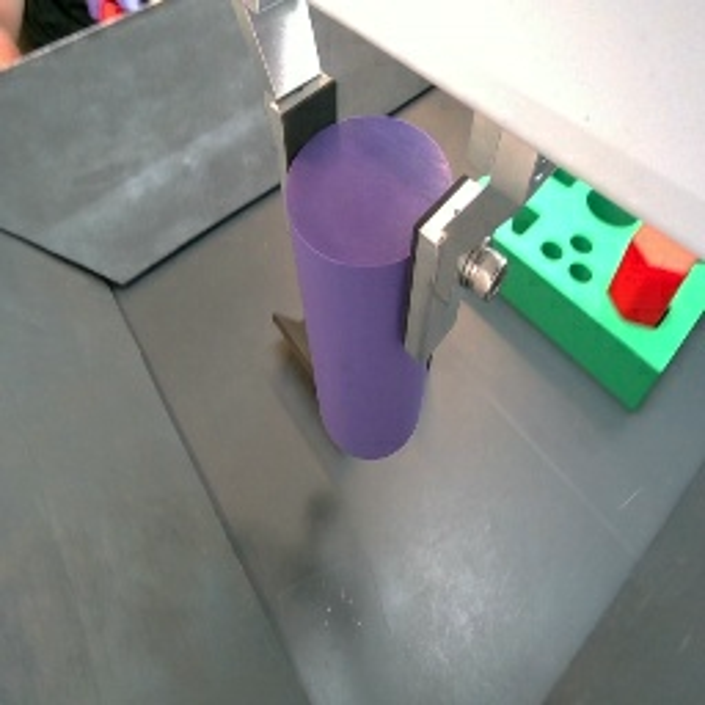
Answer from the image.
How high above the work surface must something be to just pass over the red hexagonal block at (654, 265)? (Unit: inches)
Approx. 4.0 inches.
